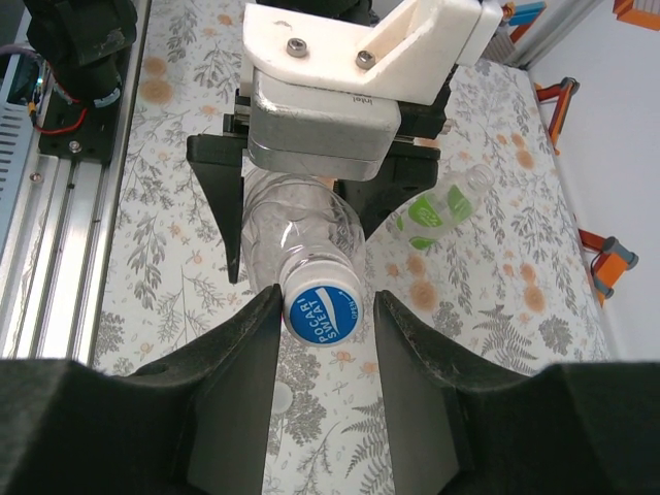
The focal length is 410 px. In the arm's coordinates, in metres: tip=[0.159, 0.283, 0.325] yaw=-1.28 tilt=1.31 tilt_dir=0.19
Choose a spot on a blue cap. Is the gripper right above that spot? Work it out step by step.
Blue cap: pixel (322, 315)
Going straight down, the gripper lands at: (327, 298)
Error right in the picture ≈ -0.003 m
Error up in the picture ≈ -0.006 m
Picture right, in the arm's axes = (cos(yaw), sin(yaw)) = (cos(-1.28), sin(-1.28)) = (0.287, -0.958)
Picture up, in the arm's axes = (-sin(yaw), cos(yaw)) = (0.958, 0.287)
Move = error right × picture right + error up × picture up = -0.003 × (0.287, -0.958) + (-0.006) × (0.958, 0.287) = (-0.007, 0.001) m
New position = tip + move = (0.159, 0.283) + (-0.007, 0.001) = (0.152, 0.284) m
Distance to move = √((-0.007)² + 0.001²) = 0.007 m
Lined up (within 0.02 m)? 0.007 < 0.02, so yes
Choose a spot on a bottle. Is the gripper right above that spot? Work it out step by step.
Bottle: pixel (299, 222)
Going straight down, the gripper lands at: (327, 298)
Error right in the picture ≈ -0.007 m
Error up in the picture ≈ 0.040 m
Picture right, in the arm's axes = (cos(yaw), sin(yaw)) = (cos(-1.28), sin(-1.28)) = (0.287, -0.958)
Picture up, in the arm's axes = (-sin(yaw), cos(yaw)) = (0.958, 0.287)
Move = error right × picture right + error up × picture up = -0.007 × (0.287, -0.958) + 0.040 × (0.958, 0.287) = (0.036, 0.018) m
New position = tip + move = (0.159, 0.283) + (0.036, 0.018) = (0.195, 0.301) m
Distance to move = √(0.036² + 0.018²) = 0.040 m
Lined up (within 0.02 m)? 0.040 ≥ 0.02, so no
